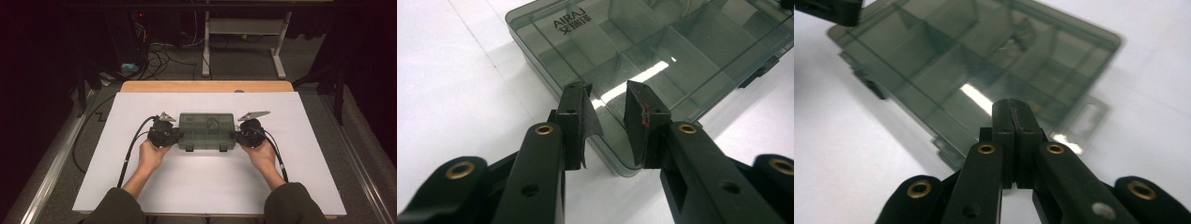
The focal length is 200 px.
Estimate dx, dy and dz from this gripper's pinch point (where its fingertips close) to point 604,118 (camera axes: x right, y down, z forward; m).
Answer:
(0.000, 0.008, -0.001)

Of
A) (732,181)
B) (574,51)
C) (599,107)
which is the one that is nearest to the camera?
(732,181)

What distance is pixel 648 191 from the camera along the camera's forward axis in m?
0.14

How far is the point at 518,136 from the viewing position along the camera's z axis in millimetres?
151

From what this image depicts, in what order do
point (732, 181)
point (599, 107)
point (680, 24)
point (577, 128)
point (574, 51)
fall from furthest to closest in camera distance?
point (680, 24)
point (574, 51)
point (599, 107)
point (577, 128)
point (732, 181)

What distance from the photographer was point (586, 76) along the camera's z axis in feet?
0.41

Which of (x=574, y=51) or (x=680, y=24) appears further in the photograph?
(x=680, y=24)

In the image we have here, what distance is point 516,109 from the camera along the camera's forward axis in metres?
0.16

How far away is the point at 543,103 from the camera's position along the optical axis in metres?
0.16

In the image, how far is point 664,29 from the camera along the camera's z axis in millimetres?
154

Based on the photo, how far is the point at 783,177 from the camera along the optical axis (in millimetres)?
57

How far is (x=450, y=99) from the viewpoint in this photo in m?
0.16

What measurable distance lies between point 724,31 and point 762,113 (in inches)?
3.28

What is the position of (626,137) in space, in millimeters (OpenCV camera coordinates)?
(16, 13, 103)

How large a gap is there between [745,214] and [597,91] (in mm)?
87

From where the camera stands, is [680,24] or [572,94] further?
[680,24]

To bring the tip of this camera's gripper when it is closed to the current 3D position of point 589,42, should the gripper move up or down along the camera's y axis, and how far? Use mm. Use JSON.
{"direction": "up", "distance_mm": 43}

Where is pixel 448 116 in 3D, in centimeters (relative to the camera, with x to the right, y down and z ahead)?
(-11.2, 0.4, 15.2)

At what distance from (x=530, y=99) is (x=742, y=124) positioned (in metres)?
0.18

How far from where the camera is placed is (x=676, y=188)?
0.07 metres

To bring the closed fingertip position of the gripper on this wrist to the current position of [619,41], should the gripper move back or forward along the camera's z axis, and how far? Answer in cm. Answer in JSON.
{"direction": "forward", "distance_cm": 3.6}

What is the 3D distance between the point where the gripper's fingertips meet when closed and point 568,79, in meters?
0.03

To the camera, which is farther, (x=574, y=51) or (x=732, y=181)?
(x=574, y=51)

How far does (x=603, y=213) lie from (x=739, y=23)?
7.07 inches

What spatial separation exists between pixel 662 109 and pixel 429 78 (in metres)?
0.18

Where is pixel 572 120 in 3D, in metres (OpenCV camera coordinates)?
(-0.009, 0.003, 0.078)

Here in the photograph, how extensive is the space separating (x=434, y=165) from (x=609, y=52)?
5.61 inches
